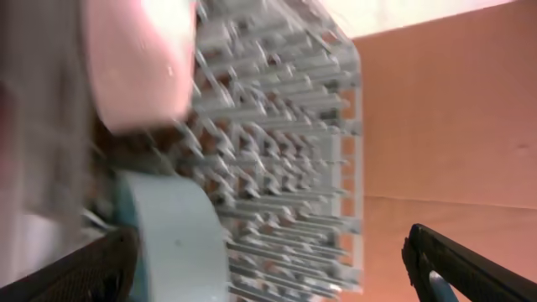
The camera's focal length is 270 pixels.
Q: Taking x to grow rightward, would the offset dx = x_centre - x_object for the pale blue bowl at x=175, y=243 be negative or positive?
A: positive
Q: If you faced the camera, which of your ears, right or left, would be farther from the pale blue bowl at x=175, y=243?
A: left
